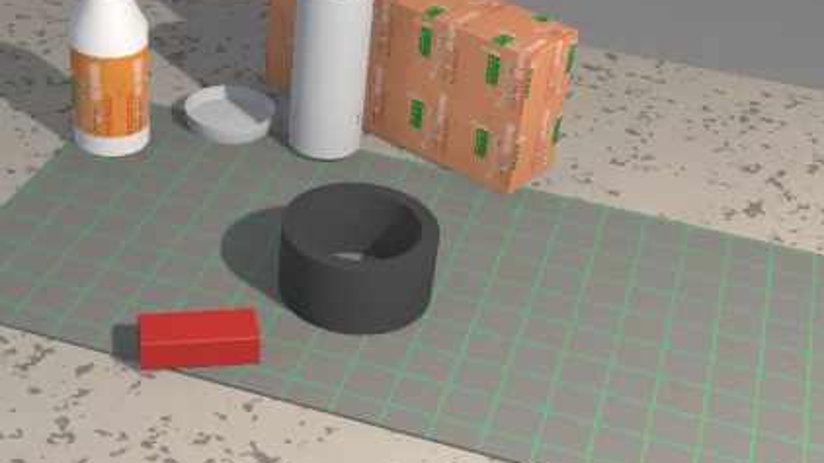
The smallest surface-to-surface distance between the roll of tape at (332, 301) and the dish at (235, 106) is 13.8 cm.
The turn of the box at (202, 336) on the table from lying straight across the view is 13°.
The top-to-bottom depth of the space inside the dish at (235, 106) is 1.0 cm.
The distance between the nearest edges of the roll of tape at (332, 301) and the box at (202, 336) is 3.3 cm.
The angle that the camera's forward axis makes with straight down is 56°.
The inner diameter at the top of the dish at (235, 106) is 6.5 cm.
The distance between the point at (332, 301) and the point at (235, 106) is 27.7 cm.
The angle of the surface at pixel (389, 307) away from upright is 0°.
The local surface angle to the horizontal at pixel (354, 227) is 90°.
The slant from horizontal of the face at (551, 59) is 89°.
